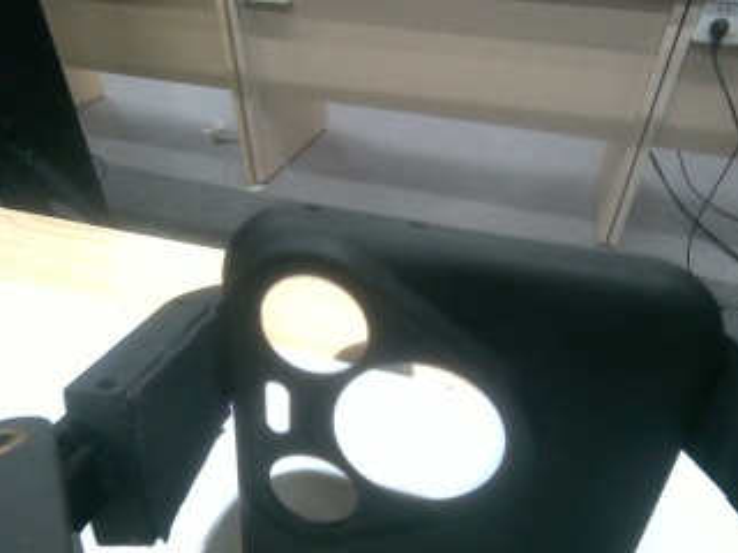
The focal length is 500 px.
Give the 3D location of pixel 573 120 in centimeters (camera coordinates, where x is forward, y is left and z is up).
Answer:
(135.5, -56.5, 43.1)

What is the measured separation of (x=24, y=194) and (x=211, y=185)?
0.569 metres

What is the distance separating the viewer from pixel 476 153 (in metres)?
1.938

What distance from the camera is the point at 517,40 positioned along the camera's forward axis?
126.3 centimetres

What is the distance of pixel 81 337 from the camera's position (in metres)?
0.296

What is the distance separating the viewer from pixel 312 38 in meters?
1.413

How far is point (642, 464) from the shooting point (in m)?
0.080

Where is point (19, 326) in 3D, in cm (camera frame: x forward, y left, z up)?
(30.4, 20.5, -2.9)

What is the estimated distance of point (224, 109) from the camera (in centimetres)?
221.5

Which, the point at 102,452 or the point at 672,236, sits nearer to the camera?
the point at 102,452

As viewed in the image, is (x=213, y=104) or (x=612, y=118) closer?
(x=612, y=118)

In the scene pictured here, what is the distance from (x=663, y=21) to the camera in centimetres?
113.7

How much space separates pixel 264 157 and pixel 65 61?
712 mm

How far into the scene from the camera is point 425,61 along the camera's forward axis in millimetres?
1367

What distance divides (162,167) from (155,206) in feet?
0.907

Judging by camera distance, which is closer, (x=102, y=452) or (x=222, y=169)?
(x=102, y=452)

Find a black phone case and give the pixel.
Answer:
(460, 404)

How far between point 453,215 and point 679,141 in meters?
0.672
